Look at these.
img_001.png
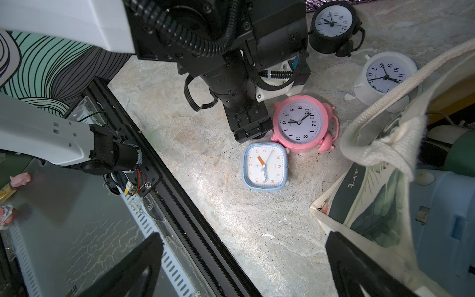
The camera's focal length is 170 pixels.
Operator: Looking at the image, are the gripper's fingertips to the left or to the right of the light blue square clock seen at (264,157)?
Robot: left
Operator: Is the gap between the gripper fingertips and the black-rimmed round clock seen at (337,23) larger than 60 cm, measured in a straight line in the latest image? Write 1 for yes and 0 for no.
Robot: 0
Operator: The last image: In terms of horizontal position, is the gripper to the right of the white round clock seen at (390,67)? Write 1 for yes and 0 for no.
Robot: 0
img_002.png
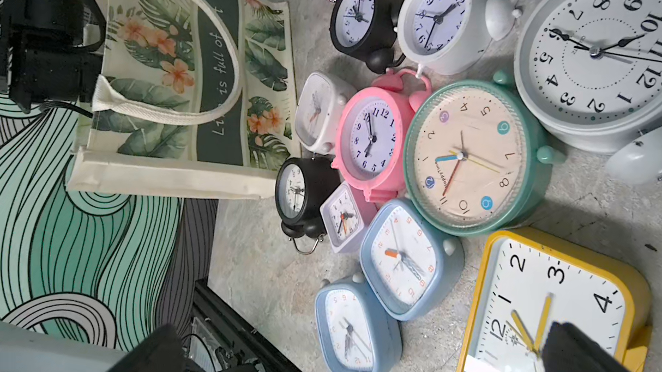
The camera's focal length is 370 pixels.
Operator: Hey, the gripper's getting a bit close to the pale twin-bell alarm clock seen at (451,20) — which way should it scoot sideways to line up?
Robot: right
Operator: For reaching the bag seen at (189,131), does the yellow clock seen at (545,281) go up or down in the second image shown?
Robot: up
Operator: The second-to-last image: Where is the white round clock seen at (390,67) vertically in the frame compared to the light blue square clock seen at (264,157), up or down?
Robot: up
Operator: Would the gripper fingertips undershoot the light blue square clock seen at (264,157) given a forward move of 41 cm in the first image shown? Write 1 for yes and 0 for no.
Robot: 0
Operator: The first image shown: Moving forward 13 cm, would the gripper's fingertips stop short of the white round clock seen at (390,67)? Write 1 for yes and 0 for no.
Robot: 1
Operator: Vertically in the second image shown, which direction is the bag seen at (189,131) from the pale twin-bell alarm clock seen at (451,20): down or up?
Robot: down
